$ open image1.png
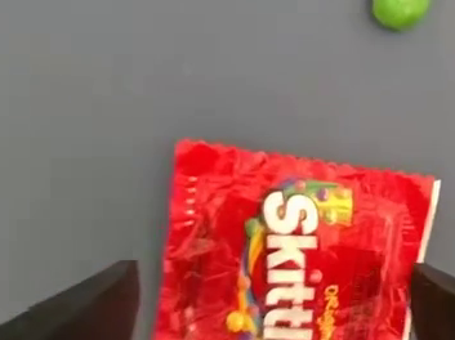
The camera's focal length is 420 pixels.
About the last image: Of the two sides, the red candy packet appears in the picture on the right.
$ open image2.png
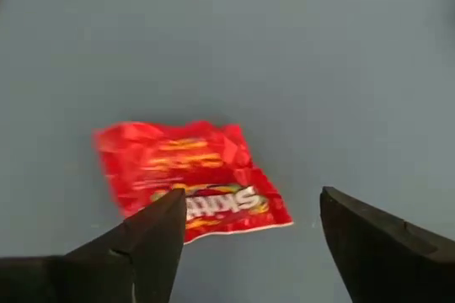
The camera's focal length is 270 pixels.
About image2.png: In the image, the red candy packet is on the left.
